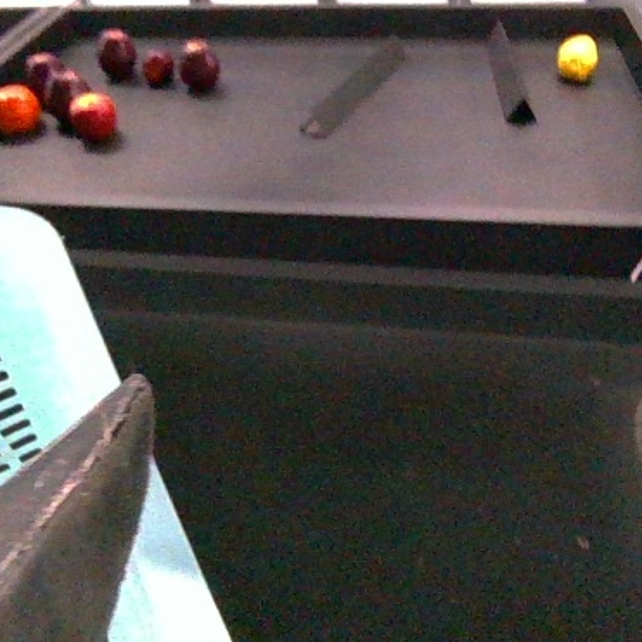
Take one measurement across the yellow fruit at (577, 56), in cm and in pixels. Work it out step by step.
Actual span: about 8.7 cm
Opposite edges: (577, 35), (577, 83)
Apparent span = 83 - 35 = 48 px
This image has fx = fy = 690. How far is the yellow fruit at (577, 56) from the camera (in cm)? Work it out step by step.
Distance = focal length * actual span / apparent span = 690 * 8.7 / 48 = 125.1 cm
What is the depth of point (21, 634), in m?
0.065
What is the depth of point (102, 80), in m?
1.307
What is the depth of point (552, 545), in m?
0.555
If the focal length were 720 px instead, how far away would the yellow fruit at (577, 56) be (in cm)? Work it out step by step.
Distance = focal length * actual span / apparent span = 720 * 8.7 / 48 = 130.5 cm
